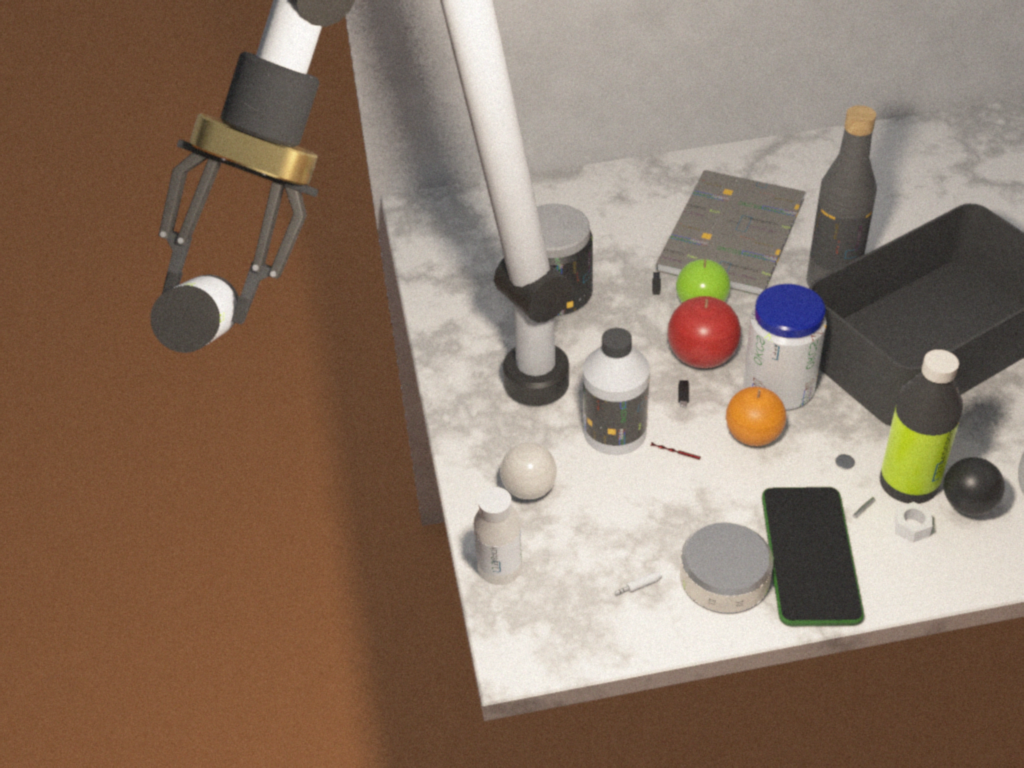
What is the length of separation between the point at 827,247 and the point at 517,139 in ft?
1.506

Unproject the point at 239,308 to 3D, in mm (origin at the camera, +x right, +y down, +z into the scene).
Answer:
(-223, -62, 1090)

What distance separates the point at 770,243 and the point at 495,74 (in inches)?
22.26

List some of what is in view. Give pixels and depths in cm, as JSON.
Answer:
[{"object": "can", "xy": [726, 567], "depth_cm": 122.7}, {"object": "bin", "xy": [926, 307], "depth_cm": 150.1}]

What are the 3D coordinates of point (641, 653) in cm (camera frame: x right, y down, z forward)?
(11.8, 24.5, 120.8)

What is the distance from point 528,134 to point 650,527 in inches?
23.29

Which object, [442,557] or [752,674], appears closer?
[752,674]

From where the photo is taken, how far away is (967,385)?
1.405 meters

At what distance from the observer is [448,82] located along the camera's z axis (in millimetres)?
1593

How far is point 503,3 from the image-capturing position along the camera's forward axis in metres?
1.532

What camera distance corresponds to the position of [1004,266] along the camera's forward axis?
4.919 feet

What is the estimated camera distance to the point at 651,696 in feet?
6.376

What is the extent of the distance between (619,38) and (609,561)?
66.5cm

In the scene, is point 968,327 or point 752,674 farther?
point 752,674

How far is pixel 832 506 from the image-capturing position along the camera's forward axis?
4.280ft

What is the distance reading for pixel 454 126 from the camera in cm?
163.9

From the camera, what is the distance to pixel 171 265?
3.560ft

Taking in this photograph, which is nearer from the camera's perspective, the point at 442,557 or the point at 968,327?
the point at 968,327
